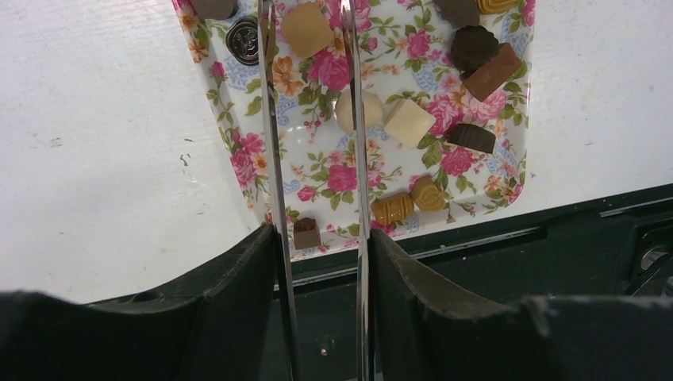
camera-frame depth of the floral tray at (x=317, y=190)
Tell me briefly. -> It's about 26.9 cm away.
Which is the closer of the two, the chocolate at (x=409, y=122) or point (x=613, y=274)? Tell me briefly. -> the chocolate at (x=409, y=122)
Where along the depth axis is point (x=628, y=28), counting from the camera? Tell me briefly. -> Close to 24.4 cm.
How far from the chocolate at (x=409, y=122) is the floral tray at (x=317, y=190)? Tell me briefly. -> roughly 8.6 cm
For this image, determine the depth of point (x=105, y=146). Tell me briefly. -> I'd say 23.8 cm.
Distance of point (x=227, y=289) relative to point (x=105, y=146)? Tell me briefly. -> Somewhere around 21.4 cm.
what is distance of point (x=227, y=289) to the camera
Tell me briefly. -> 8.2 cm from the camera.
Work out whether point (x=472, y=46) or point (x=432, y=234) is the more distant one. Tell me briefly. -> Point (x=432, y=234) is deeper.
